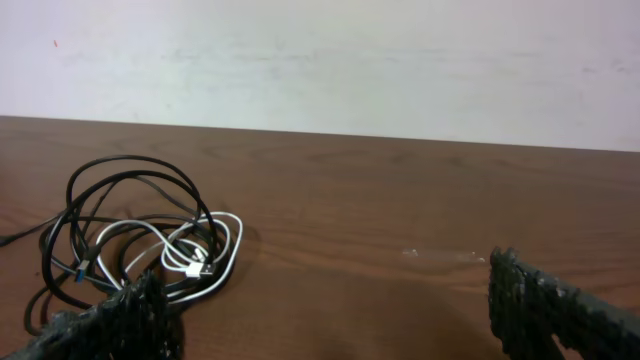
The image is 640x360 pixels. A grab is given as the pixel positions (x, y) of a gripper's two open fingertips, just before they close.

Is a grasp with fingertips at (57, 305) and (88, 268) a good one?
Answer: No

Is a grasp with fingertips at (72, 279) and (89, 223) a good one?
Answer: No

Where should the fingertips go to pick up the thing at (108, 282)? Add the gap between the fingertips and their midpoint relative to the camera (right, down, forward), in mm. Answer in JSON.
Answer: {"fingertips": [[35, 253], [127, 244]], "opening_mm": 81, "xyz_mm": [-216, 64, 296]}

